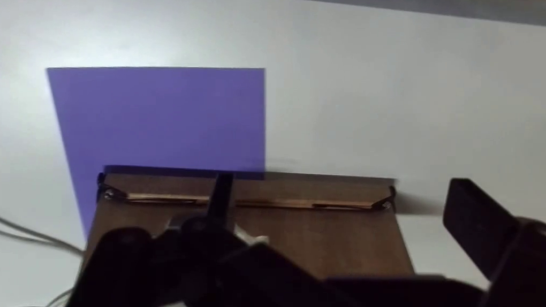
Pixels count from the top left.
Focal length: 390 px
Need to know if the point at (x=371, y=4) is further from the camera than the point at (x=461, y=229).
yes
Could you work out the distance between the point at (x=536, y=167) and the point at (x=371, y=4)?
~37.8 cm
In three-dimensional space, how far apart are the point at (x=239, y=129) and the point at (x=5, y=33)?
~28.7 cm
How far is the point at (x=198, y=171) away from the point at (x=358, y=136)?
~22.7 cm
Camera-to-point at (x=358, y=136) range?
~54.6 cm
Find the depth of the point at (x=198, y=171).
~53.6 cm
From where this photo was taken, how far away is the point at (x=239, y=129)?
~52.0 cm
